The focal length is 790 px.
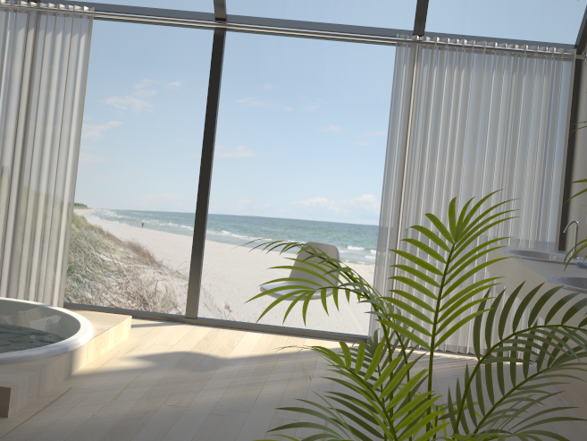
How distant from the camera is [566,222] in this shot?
526 centimetres

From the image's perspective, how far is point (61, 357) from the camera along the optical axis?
3.96 metres

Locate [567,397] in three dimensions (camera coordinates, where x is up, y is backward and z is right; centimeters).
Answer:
(-98, -444, 153)

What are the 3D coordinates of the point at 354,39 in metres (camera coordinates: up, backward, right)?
(1.24, -5.33, 0.42)

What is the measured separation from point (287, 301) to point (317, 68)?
468cm

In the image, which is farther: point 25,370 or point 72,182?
point 72,182

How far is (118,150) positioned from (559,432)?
1243cm

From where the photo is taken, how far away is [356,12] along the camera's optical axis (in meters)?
15.4

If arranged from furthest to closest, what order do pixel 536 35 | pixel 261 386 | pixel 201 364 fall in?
pixel 536 35 → pixel 201 364 → pixel 261 386

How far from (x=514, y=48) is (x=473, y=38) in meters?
0.30

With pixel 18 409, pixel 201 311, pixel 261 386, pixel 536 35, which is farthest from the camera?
pixel 201 311

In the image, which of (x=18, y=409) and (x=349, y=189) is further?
(x=349, y=189)

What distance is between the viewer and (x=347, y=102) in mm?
15562

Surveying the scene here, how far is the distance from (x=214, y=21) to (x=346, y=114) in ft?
33.8

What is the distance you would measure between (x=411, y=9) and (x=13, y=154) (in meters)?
11.3

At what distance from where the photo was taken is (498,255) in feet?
15.5

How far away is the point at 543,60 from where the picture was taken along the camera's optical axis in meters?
5.10

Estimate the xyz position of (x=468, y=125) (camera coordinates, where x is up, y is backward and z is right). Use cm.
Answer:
(63, -523, 117)

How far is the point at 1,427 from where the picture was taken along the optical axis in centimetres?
332

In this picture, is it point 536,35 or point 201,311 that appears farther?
point 201,311

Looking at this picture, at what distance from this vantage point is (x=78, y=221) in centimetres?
1504

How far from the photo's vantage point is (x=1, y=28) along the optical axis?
18.0ft

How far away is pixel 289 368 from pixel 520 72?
7.99 feet
